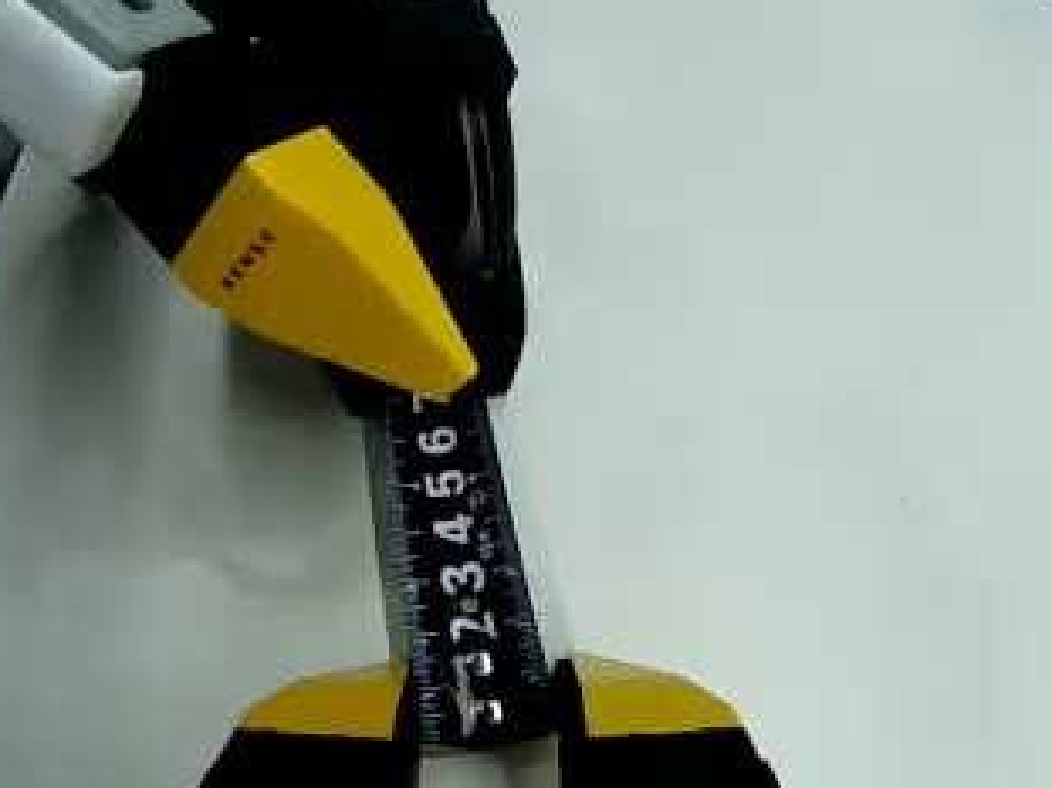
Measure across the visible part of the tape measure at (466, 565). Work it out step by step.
Actual size ≈ 2.4 cm
Edges: (387, 584), (519, 554)
Apparent size = √((519 - 387)² + (584 - 554)²) = 135 px
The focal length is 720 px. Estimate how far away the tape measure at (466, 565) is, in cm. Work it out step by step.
Distance = focal length · actual size / apparent size = 720 · 2.4 / 135 = 12.8 cm
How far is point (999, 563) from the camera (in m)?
0.125
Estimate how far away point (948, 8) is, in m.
0.272
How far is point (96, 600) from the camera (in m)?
0.133
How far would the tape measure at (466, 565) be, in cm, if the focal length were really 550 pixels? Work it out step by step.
Distance = focal length · actual size / apparent size = 550 · 2.4 / 135 = 9.8 cm
